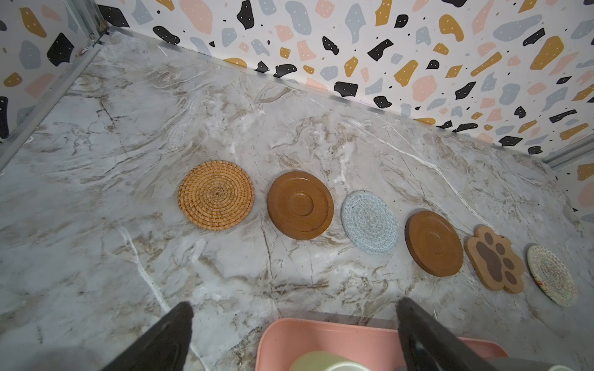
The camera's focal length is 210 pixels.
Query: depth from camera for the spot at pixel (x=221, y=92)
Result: The camera is separated from the spot at pixel (x=221, y=92) by 15.8 in.
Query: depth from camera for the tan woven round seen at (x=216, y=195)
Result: The camera is separated from the tan woven round seen at (x=216, y=195) by 12.2 in.
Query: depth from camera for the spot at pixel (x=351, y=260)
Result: The camera is separated from the spot at pixel (x=351, y=260) by 12.8 in.
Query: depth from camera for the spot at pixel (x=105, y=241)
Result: The camera is separated from the spot at pixel (x=105, y=241) by 10.1 in.
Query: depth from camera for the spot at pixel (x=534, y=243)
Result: The camera is separated from the spot at pixel (x=534, y=243) by 17.5 in.
